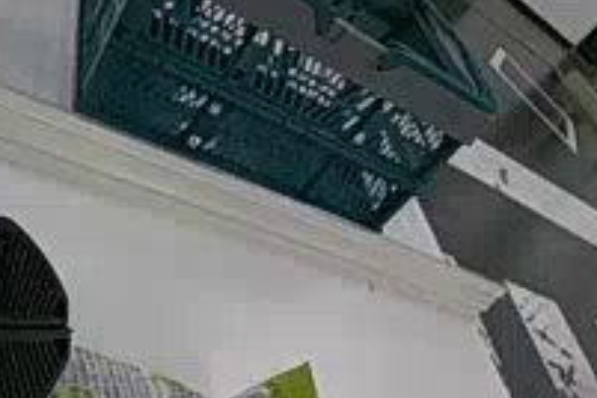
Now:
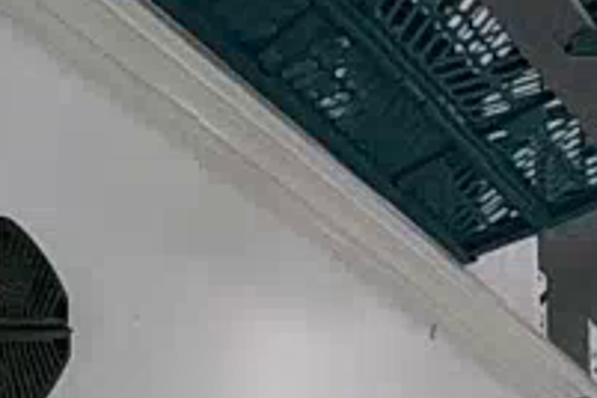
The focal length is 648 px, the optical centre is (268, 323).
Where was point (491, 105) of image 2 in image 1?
[347, 120]
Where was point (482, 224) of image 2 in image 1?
[375, 203]
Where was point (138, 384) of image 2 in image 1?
[201, 362]
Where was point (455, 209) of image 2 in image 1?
[352, 199]
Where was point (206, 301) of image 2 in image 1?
[218, 303]
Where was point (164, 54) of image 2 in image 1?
[135, 157]
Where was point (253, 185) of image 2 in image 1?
[215, 225]
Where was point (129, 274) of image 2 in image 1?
[166, 299]
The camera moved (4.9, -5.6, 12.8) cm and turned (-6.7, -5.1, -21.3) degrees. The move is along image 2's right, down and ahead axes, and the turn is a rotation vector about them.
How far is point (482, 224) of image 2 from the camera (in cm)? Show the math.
Match in image 1: (375, 203)
Lens distortion: small
Corrected for the turn = (375, 203) rotated by (6.7, 5.1, 21.3) degrees = (490, 182)
Parallax in y = 182 - 224 = -42 px
Pixels from centre = 182 - 323 = -141 px
Depth = (focal length × move down - pixels from centre × move ahead) / parallax = (648 × (-5.6) - (-141) × 12.8) / (-42) = (-3628.8 - (-1804.8)) / (-42) = -1824 / (-42) = 43.4 cm
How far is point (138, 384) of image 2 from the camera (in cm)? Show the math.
Match in image 1: (201, 362)
Lens distortion: small
Corrected for the turn = (201, 362) rotated by (6.7, 5.1, 21.3) degrees = (262, 271)
Parallax in x = 262 - 138 = 124 px
Pixels from centre = 262 - 268 = -6 px
Depth = (focal length × move right - pixels from centre × move ahead) / parallax = (648 × 4.9 - (-6) × 12.8) / 124 = (3175.2 - (-76.8)) / 124 = 3252 / 124 = 26.2 cm
